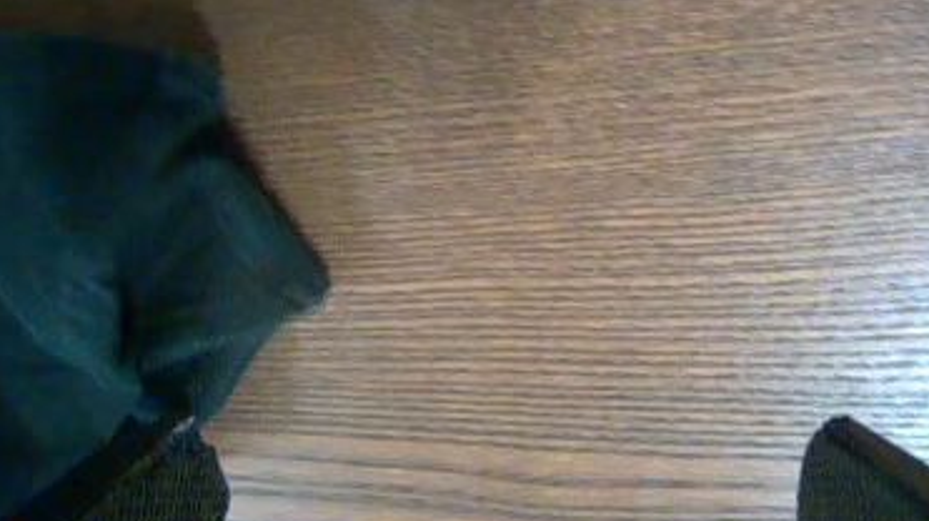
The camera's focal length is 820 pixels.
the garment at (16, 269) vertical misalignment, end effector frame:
3.0 cm down.
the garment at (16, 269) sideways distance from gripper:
11.5 cm to the left.
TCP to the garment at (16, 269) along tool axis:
8.9 cm.
